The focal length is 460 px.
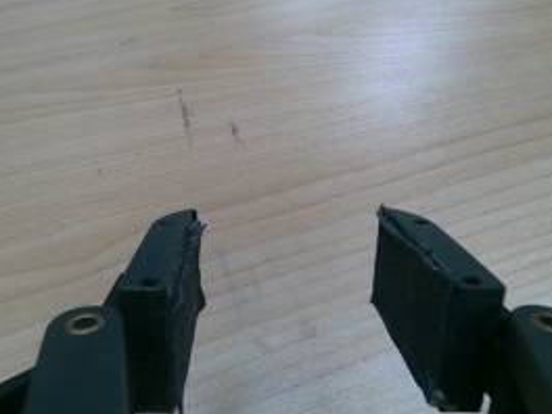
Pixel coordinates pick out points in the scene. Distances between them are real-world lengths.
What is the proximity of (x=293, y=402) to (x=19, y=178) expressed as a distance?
150 millimetres

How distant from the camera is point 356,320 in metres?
0.15

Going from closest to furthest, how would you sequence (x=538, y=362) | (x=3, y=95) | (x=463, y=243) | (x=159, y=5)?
(x=538, y=362)
(x=463, y=243)
(x=3, y=95)
(x=159, y=5)

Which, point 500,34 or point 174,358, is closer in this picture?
point 174,358

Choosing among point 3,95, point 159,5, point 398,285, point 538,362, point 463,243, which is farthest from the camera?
point 159,5

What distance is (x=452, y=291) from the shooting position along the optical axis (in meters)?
0.07

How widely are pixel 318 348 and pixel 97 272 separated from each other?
85 mm

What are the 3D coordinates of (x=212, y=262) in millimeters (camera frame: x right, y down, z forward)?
(-24, 21, 168)

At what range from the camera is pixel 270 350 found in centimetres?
14.8

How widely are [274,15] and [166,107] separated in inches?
3.87

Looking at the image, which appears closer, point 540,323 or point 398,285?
point 540,323

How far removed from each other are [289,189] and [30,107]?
0.14 m

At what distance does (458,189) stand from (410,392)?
0.289ft

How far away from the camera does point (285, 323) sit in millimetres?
154

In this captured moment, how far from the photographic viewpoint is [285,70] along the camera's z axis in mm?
241

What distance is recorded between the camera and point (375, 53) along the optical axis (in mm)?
250

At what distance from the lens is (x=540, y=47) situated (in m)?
0.25

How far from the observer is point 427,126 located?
8.43 inches

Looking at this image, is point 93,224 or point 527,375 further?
point 93,224

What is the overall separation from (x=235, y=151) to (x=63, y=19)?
16.1 centimetres

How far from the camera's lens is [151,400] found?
0.08m

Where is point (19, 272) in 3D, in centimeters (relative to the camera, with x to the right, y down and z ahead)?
(-9.7, 2.5, 16.4)

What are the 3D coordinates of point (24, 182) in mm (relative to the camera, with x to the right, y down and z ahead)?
(-111, -11, 191)
